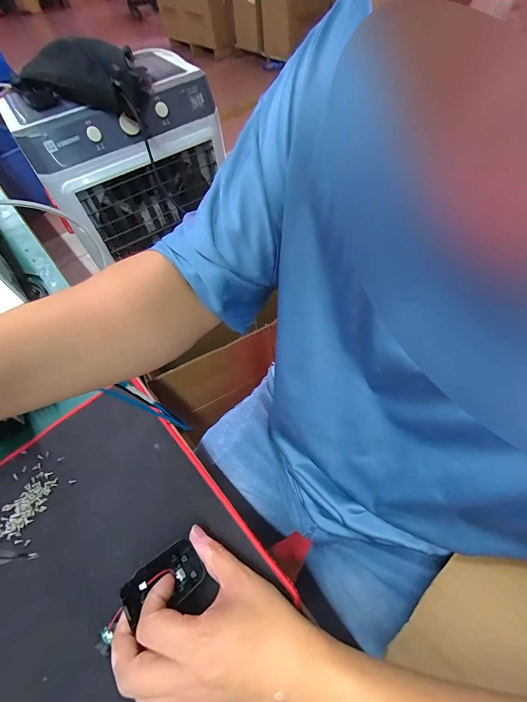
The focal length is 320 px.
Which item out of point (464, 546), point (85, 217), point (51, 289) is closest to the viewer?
point (464, 546)

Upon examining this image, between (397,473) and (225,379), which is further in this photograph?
(225,379)

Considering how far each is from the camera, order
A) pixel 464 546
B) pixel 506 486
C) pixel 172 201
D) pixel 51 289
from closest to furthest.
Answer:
pixel 506 486 → pixel 464 546 → pixel 51 289 → pixel 172 201

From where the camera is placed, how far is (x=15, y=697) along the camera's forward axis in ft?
0.894

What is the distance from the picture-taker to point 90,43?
564 millimetres

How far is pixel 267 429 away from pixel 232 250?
29.8 cm

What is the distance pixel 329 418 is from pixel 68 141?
2.296 feet

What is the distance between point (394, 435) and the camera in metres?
0.339

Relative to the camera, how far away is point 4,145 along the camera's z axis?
4.878 feet

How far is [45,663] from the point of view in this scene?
283 millimetres

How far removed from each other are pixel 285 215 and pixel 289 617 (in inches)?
12.49

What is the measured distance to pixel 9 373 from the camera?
0.562 feet

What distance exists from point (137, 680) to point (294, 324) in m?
0.299

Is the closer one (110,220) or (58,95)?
(58,95)

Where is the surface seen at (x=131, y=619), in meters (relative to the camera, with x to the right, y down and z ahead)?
(-0.109, 0.223, 0.264)

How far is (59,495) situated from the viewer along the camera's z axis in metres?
0.364

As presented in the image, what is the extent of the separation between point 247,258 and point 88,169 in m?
0.581

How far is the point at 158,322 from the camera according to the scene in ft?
0.974

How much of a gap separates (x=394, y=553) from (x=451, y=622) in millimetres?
98

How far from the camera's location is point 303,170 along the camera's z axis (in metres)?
0.240

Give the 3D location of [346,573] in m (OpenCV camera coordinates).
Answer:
(0.112, 0.300, 0.432)

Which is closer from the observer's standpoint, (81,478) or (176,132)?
(81,478)

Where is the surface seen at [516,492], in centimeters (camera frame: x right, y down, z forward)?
(19.7, 11.0, 25.1)
